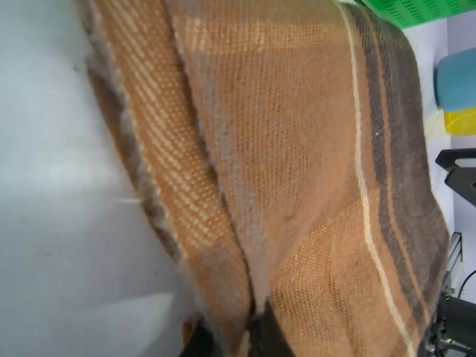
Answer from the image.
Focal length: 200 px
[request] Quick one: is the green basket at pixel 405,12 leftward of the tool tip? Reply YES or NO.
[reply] NO
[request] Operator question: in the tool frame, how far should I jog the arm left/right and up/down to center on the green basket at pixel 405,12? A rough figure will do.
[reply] right: 6 inches, up: 5 inches
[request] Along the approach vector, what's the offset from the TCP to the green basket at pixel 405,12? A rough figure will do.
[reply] approx. 7 inches
